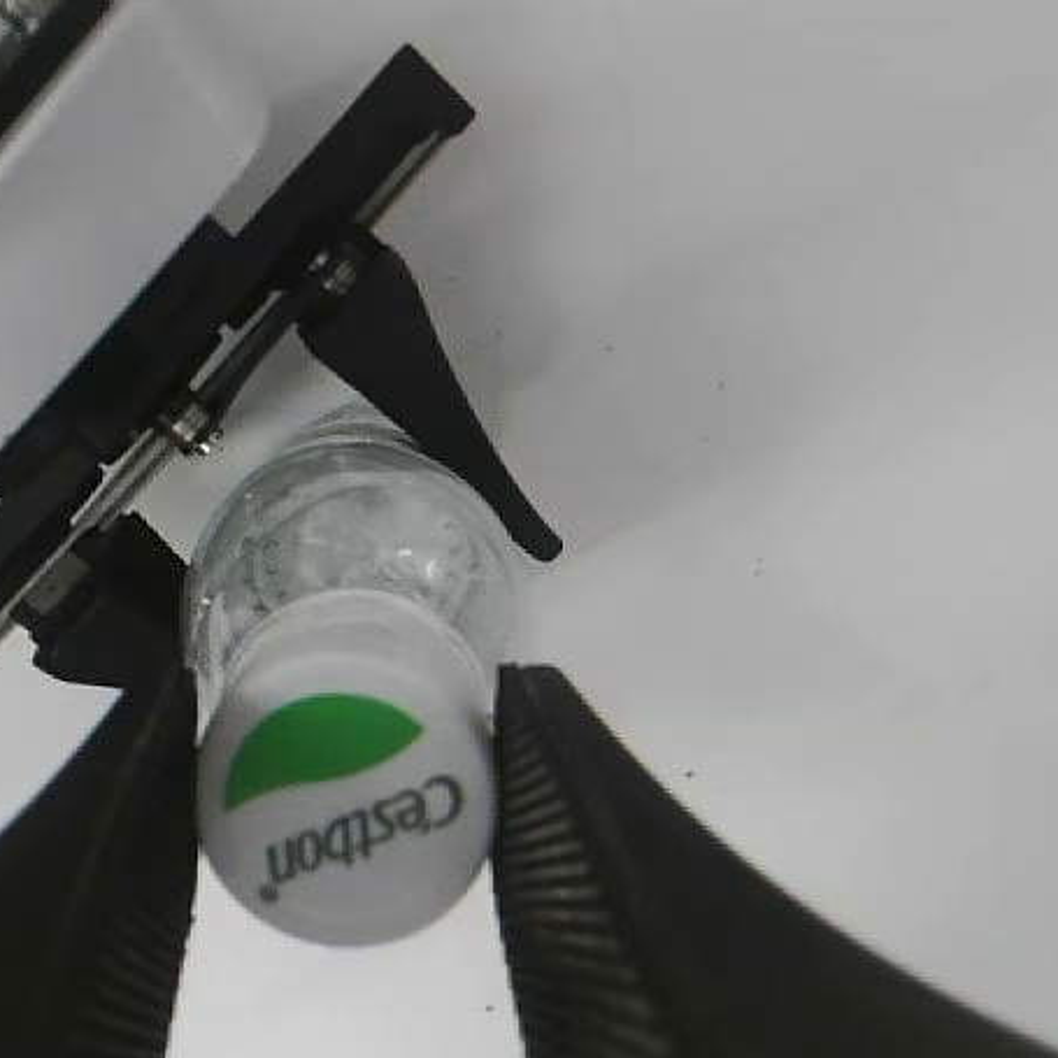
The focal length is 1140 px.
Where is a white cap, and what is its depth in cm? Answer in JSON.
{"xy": [347, 777], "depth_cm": 10.2}
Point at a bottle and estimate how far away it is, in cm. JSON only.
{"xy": [305, 545], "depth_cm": 15.9}
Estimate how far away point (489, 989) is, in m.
0.296
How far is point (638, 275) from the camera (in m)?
0.271
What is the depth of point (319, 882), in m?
0.104
